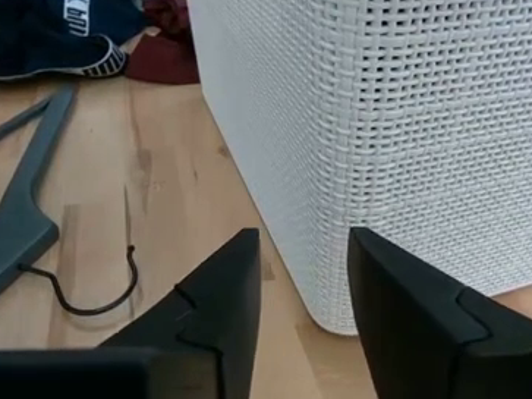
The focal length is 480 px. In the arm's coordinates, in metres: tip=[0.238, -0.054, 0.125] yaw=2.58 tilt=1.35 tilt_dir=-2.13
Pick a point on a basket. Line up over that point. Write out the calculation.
Basket: at (452, 115)
Where the gripper would land: below the picture
Offset right in the picture ≈ 0.058 m
Offset up in the picture ≈ 0.082 m
Picture right, in the arm's axes = (cos(yaw), sin(yaw)) = (cos(2.58), sin(2.58)) = (-0.846, 0.533)
Picture up, in the arm's axes = (-sin(yaw), cos(yaw)) = (-0.533, -0.846)
Move = offset right × picture right + offset up × picture up = 0.058 × (-0.846, 0.533) + 0.082 × (-0.533, -0.846) = (-0.093, -0.038) m
New position = tip + move = (0.238, -0.054) + (-0.093, -0.038) = (0.145, -0.092) m
Length of the move = √((-0.093)² + (-0.038)²) = 0.100 m
Lined up already (within 0.02 m)? 0.100 ≥ 0.02, so no
